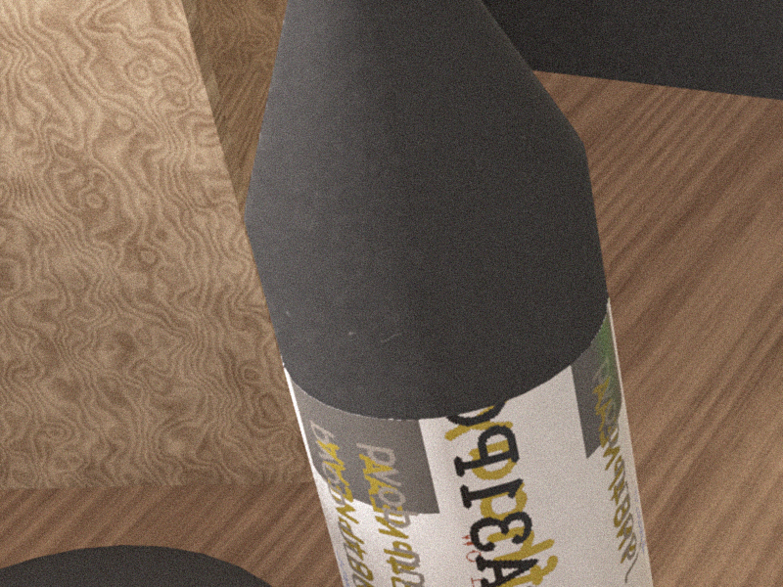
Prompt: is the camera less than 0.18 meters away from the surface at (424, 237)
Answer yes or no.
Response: no

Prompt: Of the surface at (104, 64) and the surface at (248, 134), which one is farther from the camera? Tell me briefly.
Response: Farther: the surface at (248, 134)

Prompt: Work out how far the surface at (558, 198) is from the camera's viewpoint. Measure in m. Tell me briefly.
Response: 0.391 meters or so.

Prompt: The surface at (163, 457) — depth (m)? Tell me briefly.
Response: Close to 0.640 meters.

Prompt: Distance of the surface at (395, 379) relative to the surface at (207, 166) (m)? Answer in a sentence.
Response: My estimate is 0.189 meters.

